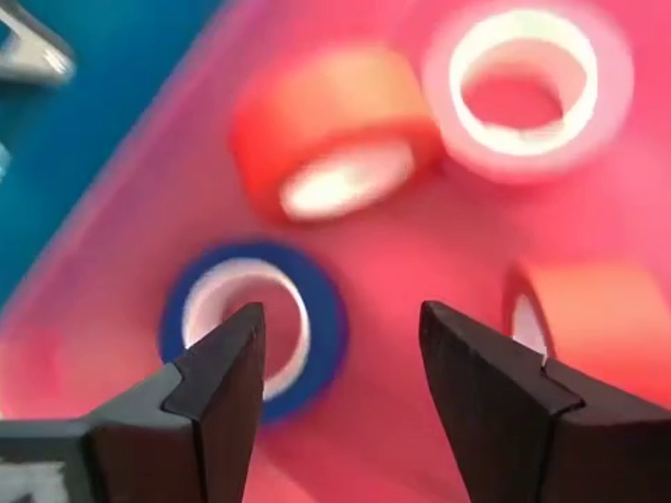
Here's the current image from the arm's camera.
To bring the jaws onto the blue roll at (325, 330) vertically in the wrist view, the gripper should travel 2.4 centimeters down.
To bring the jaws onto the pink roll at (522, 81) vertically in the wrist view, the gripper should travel 5.5 centimeters up.
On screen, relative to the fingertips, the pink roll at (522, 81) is higher.
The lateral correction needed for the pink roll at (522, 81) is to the right.
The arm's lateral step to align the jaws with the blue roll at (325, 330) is 0.6 centimeters left.
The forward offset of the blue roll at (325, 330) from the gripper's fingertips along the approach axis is 3.9 centimeters.
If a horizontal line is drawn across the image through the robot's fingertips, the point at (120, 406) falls below it.
